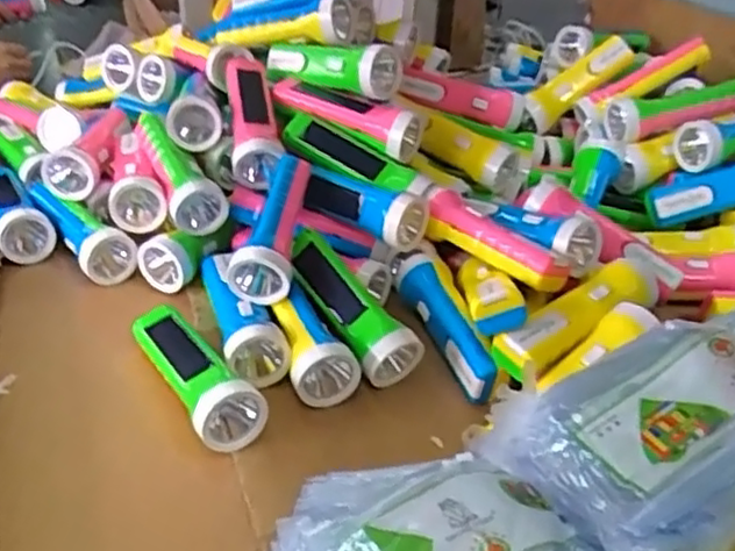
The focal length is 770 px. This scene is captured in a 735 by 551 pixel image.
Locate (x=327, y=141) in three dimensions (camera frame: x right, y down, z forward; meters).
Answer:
(-0.041, -0.137, 0.792)

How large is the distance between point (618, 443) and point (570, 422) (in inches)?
1.34

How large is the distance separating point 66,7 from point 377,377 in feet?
3.75

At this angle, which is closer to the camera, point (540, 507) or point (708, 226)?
point (540, 507)

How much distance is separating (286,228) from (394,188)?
0.11 m

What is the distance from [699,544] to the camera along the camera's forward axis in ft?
1.34

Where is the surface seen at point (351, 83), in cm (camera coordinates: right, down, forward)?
(-1.7, -20.3, 81.9)

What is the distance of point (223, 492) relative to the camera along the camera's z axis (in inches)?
21.41

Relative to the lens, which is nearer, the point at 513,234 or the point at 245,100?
the point at 513,234

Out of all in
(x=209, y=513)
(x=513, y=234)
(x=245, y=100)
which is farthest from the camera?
(x=245, y=100)

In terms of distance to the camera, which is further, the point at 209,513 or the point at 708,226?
the point at 708,226

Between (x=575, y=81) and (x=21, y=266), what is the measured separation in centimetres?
71.2

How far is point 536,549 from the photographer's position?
42.9 centimetres

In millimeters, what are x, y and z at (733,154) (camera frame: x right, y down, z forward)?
(378, -125, 805)

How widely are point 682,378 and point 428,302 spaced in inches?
9.87

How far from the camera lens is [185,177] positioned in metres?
0.74

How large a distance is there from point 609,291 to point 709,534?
0.27 metres

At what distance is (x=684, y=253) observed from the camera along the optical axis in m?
0.80

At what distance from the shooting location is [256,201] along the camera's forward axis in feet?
2.50

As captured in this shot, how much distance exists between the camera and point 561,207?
75.7 cm

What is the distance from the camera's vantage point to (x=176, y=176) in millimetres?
745

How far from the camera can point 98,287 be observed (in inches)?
29.05

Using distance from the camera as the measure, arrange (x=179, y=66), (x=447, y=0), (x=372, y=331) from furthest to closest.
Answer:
(x=447, y=0) > (x=179, y=66) > (x=372, y=331)
